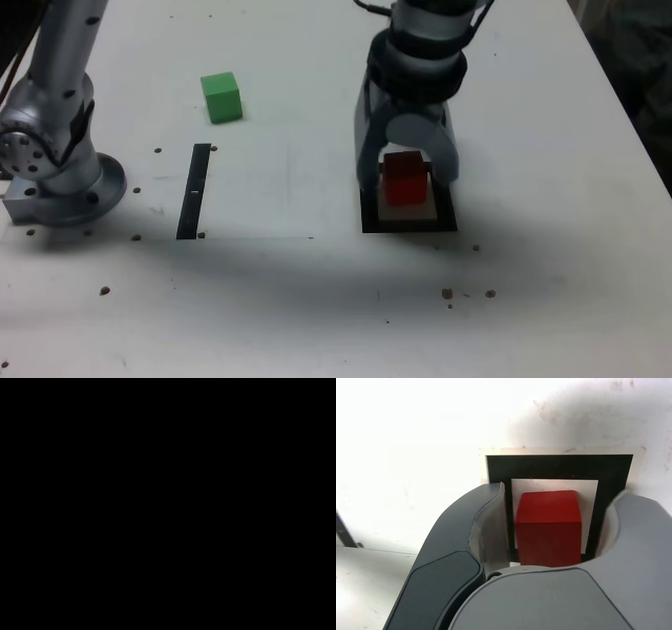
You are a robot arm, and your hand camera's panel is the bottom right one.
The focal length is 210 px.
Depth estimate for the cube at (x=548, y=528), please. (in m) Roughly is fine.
That's 0.12 m.

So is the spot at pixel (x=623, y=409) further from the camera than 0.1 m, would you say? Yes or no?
yes

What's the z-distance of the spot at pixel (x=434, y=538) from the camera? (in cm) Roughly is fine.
The camera is 8 cm from the spot at pixel (x=434, y=538).

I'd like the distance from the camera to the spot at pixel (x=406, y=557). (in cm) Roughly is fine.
The depth is 23 cm.

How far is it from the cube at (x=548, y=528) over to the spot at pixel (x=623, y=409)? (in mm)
Around 82 mm, point to point.

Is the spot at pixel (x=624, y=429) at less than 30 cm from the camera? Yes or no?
yes

